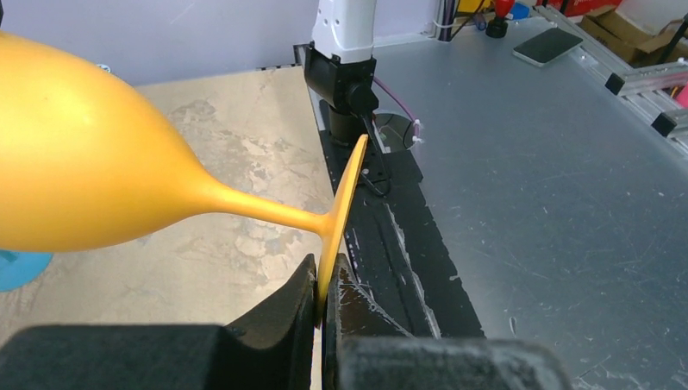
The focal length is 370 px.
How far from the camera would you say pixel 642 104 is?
0.606 metres

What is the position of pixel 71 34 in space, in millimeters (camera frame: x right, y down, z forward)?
(-474, -278, 645)

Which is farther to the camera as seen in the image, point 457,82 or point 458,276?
point 457,82

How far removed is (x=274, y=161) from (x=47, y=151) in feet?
1.425

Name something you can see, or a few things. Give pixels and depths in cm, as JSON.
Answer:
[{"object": "scuffed metal bench", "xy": [537, 205], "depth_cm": 47.4}]

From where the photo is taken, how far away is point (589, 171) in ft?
1.678

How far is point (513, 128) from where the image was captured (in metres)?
0.573

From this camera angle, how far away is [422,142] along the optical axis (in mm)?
555

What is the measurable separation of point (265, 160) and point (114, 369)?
1.751ft

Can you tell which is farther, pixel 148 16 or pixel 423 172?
pixel 148 16

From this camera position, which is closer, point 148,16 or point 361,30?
point 361,30

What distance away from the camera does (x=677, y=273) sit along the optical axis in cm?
40.8

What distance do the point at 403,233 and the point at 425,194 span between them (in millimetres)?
72

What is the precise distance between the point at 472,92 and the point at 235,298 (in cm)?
50.1

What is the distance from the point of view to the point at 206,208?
141mm

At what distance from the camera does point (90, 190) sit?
121mm

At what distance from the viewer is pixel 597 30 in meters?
2.298

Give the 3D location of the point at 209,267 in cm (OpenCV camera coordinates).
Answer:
(-15.8, 8.5, 43.6)
